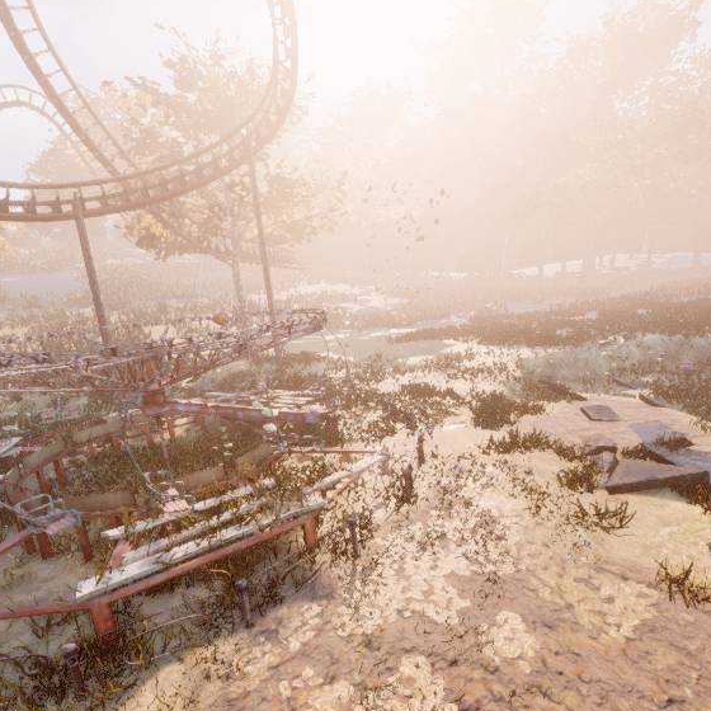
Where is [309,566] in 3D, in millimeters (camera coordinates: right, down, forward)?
(-778, 3621, 6843)

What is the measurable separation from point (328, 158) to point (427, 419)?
199 feet

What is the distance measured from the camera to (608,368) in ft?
58.6

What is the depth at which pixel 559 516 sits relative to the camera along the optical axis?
25.2 ft

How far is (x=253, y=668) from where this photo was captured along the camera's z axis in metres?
4.99

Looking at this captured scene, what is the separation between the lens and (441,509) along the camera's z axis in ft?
26.3

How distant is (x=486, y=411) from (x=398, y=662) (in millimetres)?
9417

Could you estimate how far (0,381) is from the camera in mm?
23644

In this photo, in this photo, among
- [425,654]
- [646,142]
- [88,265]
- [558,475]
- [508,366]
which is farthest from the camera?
[646,142]

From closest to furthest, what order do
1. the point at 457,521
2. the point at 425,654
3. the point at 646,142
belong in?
the point at 425,654, the point at 457,521, the point at 646,142

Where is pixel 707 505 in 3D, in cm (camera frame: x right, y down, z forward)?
(695, 297, 759)

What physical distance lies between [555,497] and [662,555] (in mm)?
2158

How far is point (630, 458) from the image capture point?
952 cm

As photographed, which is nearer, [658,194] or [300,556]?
[300,556]

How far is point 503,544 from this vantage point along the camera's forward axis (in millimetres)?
6770

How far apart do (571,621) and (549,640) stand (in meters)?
0.60

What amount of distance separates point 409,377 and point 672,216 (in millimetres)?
88599

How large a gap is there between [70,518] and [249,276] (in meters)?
68.0

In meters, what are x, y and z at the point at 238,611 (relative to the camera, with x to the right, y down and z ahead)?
(-1.75, 3.85, 6.03)

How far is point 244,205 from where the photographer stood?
28839mm

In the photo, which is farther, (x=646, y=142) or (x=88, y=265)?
(x=646, y=142)

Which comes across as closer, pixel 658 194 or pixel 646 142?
pixel 646 142

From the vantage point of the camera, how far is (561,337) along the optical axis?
2299 centimetres
